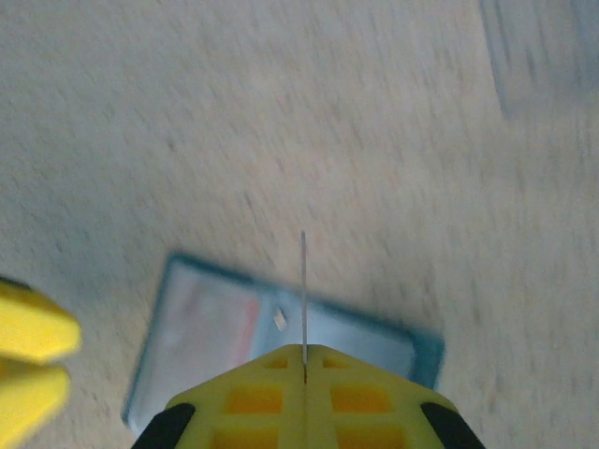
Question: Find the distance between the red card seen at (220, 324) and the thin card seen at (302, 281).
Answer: 46 mm

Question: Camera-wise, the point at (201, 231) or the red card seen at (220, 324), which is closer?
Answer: the red card seen at (220, 324)

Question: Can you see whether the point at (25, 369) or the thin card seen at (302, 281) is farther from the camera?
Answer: the thin card seen at (302, 281)

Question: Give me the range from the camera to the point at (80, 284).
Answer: 247 mm

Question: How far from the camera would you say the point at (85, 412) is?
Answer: 229 mm

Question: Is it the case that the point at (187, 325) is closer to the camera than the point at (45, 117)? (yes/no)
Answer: yes

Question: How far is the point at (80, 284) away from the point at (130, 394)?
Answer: 83 mm

